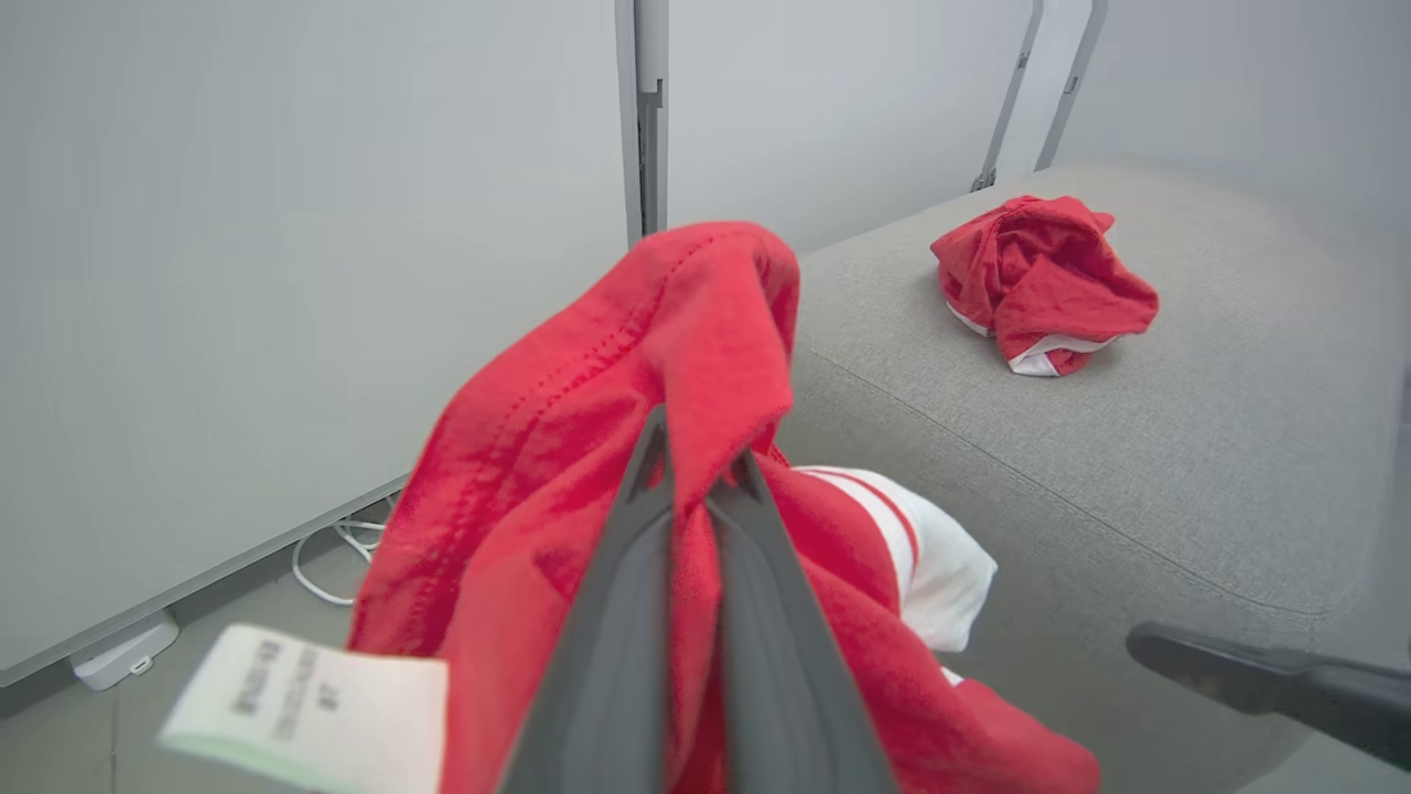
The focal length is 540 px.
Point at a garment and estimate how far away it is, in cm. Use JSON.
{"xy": [1041, 288], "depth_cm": 41.2}
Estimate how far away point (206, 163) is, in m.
0.436
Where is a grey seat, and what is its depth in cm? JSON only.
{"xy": [1163, 481], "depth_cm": 35.2}
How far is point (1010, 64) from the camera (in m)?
1.233
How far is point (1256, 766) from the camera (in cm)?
31.1
